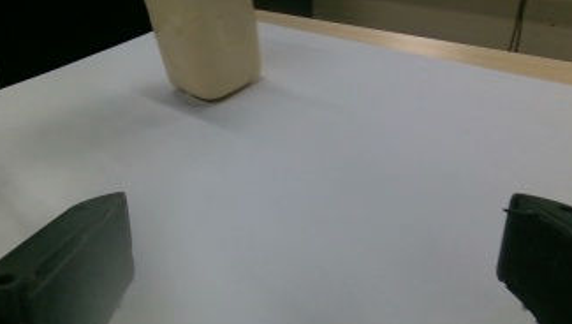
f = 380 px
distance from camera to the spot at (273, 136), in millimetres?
approx. 322 millimetres
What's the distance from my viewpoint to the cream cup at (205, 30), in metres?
approx. 0.336 metres
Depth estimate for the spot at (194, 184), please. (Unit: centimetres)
approx. 28.1 centimetres
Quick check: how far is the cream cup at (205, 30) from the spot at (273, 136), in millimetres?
approx. 111 millimetres
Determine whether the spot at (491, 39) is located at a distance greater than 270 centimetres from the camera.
no
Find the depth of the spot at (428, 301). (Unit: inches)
approx. 7.4 inches
